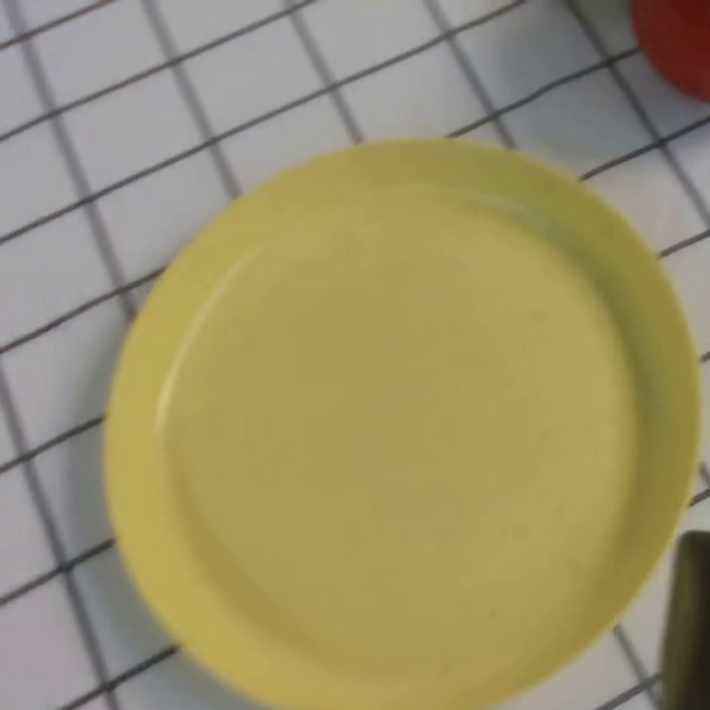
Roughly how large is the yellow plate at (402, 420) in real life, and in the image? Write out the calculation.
Physical size ≈ 19.4 cm
Edges: (138, 586), (665, 279)
Apparent size = sqrt((665 - 138)^2 + (586 - 279)^2) = 610 px
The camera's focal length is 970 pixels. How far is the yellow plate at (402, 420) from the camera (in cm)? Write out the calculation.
Distance = focal length * physical size / apparent size = 970 * 19.4 / 610 = 30.8 cm
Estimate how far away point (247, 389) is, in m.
0.33
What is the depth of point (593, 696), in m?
0.30
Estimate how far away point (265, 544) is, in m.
0.32
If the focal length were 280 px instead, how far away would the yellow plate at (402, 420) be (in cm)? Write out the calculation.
Distance = focal length * physical size / apparent size = 280 * 19.4 / 610 = 8.9 cm
